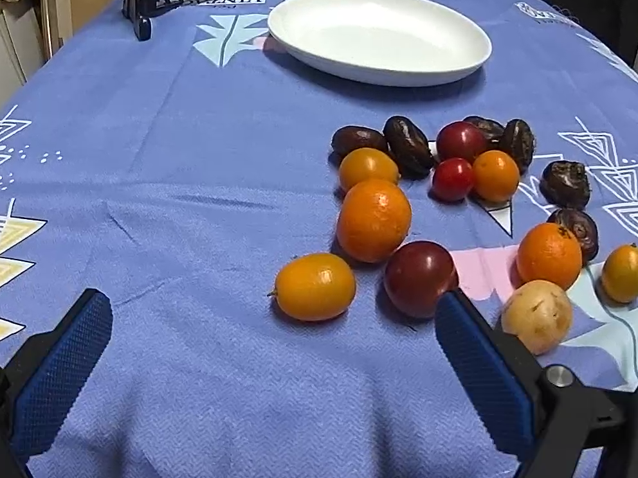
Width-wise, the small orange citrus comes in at 43 mm.
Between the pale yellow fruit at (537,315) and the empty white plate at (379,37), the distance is 381 mm.
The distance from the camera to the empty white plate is 450 mm.
